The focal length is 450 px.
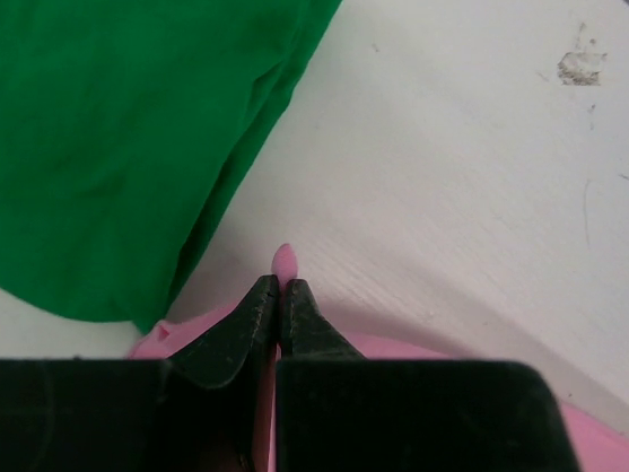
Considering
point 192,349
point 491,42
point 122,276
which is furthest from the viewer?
point 491,42

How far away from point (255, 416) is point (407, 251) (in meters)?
0.175

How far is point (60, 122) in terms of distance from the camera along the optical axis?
200 mm

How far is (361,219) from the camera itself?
245mm

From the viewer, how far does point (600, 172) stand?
26.2 centimetres

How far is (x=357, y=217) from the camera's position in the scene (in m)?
0.245

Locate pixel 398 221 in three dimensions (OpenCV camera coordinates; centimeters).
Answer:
(4.6, -0.8, 24.7)

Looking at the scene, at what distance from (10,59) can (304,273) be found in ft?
0.572

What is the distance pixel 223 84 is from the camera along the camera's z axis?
0.668 ft

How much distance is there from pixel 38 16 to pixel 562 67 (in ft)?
0.920

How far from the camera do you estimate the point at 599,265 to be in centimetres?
25.7

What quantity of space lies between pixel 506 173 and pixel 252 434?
22.4 cm

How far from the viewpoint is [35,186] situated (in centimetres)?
19.6

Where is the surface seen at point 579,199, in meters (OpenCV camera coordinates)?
(0.153, -0.021, 0.259)

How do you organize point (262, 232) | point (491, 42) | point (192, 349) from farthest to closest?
point (491, 42), point (262, 232), point (192, 349)

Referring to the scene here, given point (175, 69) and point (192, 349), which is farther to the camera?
point (175, 69)

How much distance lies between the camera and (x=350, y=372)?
0.035m

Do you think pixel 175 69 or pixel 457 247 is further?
pixel 457 247

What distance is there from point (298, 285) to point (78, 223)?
12.4 centimetres

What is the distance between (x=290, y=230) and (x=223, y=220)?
0.037 meters

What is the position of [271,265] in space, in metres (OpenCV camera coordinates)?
(-0.023, 0.016, 0.237)

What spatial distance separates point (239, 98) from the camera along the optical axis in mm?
205
